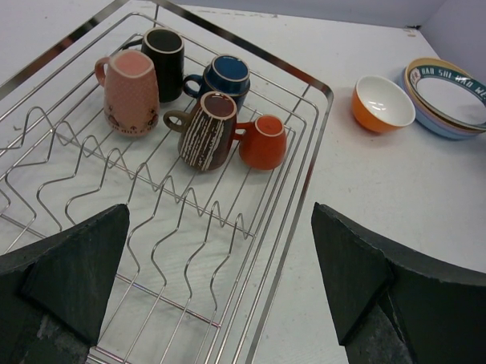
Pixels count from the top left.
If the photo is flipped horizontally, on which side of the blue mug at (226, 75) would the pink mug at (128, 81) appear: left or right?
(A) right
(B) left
A
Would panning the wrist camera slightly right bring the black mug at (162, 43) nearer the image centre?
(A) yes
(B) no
B
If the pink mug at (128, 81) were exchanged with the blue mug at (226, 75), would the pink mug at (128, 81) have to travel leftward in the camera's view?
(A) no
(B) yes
A
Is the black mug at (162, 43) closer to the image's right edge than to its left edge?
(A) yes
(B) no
B
